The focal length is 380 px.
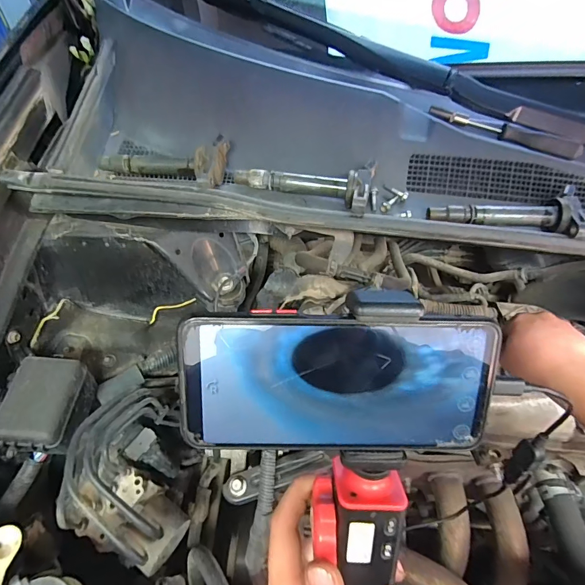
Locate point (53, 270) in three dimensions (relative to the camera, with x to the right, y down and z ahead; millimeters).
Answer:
(-345, -32, 536)

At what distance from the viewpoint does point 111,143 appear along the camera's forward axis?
525 mm

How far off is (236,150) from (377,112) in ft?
0.602

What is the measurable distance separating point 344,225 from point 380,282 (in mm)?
110

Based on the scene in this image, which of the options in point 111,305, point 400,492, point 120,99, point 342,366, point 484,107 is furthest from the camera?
point 111,305

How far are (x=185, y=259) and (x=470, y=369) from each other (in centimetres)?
43.3

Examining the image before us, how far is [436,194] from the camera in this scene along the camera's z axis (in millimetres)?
453

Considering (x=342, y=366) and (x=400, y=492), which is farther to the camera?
(x=400, y=492)

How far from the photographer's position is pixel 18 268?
0.482 meters

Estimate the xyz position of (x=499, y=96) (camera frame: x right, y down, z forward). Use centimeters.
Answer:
(26.0, -24.8, 47.3)

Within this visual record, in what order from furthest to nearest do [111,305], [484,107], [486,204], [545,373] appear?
[111,305]
[484,107]
[486,204]
[545,373]

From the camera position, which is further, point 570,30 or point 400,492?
point 570,30

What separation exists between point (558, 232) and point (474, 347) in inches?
13.11

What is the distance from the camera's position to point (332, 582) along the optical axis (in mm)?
194

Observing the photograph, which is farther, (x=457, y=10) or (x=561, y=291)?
(x=457, y=10)

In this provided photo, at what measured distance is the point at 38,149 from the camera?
49.5cm

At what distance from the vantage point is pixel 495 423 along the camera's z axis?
1.712ft

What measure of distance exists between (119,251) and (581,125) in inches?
25.80

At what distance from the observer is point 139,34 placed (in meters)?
0.537

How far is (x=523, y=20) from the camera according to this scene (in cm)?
118.3

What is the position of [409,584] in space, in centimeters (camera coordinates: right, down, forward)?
(15.0, 37.4, 49.1)

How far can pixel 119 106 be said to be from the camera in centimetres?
53.6

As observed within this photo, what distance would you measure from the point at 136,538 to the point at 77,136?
498 mm
